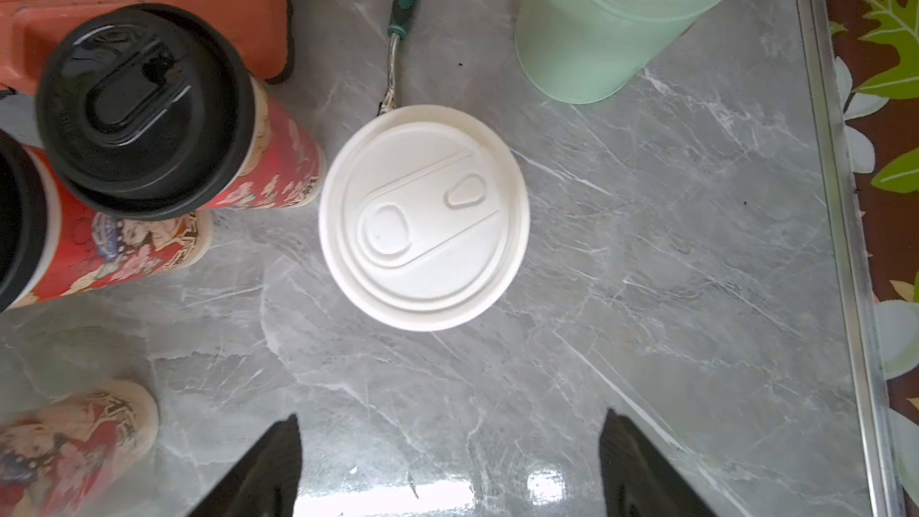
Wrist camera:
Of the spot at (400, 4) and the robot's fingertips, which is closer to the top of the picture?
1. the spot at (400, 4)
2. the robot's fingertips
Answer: 1.
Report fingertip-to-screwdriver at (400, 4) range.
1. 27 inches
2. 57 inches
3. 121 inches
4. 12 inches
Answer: 4.
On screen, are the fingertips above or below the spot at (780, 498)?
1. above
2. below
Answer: 1.
